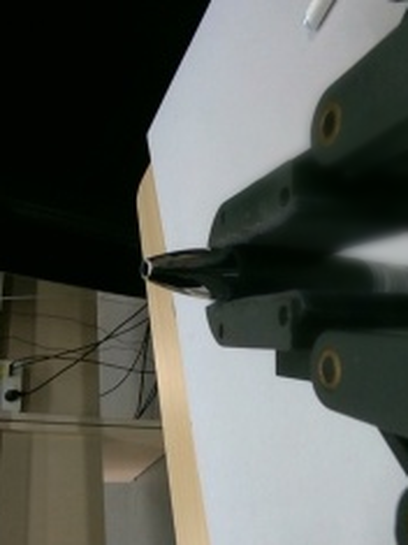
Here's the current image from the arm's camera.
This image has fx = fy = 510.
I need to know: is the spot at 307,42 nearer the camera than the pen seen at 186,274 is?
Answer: no
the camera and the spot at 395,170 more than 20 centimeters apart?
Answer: no
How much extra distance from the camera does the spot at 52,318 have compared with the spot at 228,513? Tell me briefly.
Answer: With the spot at 228,513 set to zero depth, the spot at 52,318 sits at 139.1 centimeters.
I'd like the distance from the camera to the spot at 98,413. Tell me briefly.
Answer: The distance between the lens and the spot at 98,413 is 167.6 centimeters.
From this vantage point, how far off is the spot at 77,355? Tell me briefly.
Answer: Measured from the camera, the spot at 77,355 is 172.2 centimeters away.
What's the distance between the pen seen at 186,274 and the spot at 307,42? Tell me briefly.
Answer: The pen seen at 186,274 and the spot at 307,42 are 33.7 centimeters apart.
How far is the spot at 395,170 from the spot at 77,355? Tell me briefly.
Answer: The 3D distance between the spot at 395,170 and the spot at 77,355 comes to 173.5 centimeters.
